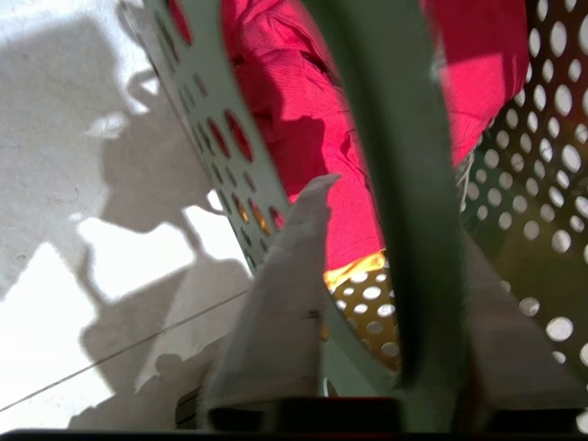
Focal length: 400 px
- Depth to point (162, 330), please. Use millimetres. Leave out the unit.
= 459
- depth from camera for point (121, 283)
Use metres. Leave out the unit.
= 0.436
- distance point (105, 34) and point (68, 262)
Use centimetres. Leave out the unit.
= 22.1
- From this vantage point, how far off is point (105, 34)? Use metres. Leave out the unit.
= 0.386
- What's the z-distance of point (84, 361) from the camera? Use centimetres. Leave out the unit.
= 44.1
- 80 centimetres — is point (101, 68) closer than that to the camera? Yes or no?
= yes
